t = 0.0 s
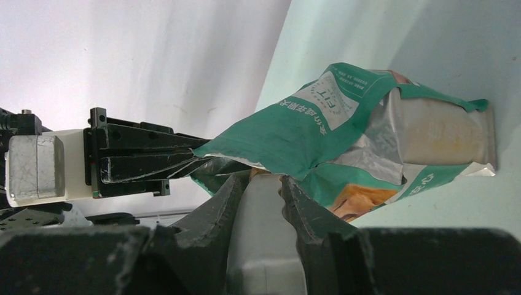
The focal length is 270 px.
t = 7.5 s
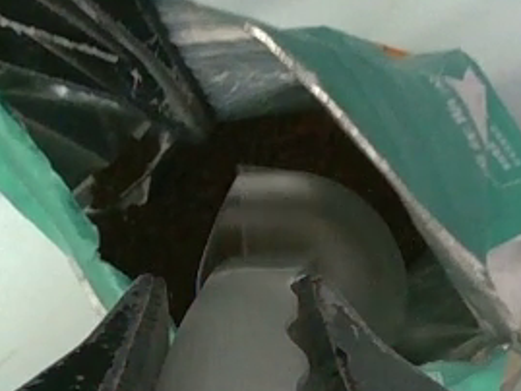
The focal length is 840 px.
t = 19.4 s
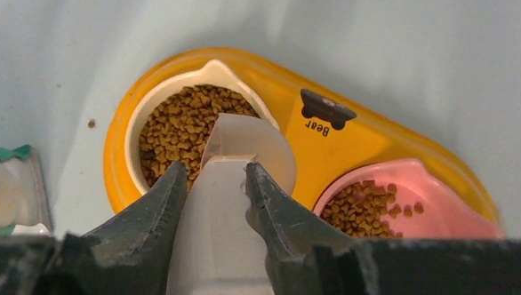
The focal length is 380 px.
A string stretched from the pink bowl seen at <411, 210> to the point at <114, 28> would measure 34.0 cm.
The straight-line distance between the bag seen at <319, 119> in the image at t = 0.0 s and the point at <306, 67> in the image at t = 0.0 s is 45.6 cm.
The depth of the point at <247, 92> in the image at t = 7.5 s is 22.6 cm.
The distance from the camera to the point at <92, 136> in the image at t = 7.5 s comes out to 25.5 cm.
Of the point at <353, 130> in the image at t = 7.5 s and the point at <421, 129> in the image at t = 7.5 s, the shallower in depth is the point at <353, 130> in the image at t = 7.5 s.
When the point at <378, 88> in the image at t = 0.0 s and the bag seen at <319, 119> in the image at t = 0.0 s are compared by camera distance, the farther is the point at <378, 88> in the image at t = 0.0 s.
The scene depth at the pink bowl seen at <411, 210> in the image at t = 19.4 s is 33.7 cm.
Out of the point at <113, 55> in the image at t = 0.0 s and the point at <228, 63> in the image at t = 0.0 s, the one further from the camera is the point at <228, 63> in the image at t = 0.0 s.
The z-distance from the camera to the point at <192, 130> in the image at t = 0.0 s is 81.7 cm.
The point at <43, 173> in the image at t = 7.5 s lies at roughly 21.1 cm from the camera.
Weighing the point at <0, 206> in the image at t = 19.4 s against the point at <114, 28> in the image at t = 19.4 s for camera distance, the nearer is the point at <0, 206> in the image at t = 19.4 s.
